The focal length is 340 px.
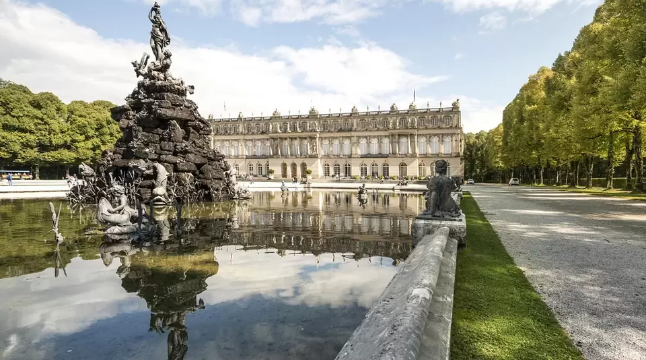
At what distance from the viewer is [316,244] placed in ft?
25.1

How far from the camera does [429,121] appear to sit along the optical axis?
195ft

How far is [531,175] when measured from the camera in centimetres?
6378

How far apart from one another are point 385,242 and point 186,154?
14.4 metres

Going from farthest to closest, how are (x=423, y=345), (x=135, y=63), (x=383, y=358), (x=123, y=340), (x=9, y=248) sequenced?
(x=135, y=63) > (x=9, y=248) > (x=123, y=340) > (x=423, y=345) > (x=383, y=358)

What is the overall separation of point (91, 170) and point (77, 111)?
116 feet

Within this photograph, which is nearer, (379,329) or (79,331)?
(379,329)

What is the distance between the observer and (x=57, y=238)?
7.29 metres

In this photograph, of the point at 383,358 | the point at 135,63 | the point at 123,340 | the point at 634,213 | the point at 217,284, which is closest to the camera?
the point at 383,358

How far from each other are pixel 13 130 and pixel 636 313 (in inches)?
2149

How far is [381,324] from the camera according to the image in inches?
112

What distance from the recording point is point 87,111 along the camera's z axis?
45.9m

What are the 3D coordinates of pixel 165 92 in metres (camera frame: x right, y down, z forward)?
(-8.75, -4.85, 19.20)

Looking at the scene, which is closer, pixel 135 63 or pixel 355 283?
pixel 355 283

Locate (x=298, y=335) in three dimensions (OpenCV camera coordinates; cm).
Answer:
(-25, 157, 348)

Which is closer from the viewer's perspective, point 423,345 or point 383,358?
point 383,358

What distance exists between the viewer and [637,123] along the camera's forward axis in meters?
18.8

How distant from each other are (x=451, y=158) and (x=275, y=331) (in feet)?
195

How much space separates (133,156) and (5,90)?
37.5m

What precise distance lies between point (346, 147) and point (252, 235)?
5712 cm

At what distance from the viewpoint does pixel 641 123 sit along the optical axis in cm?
1844

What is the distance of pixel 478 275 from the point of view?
4867 mm

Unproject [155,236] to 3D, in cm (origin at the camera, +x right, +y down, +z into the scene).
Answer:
(-387, 130, 795)
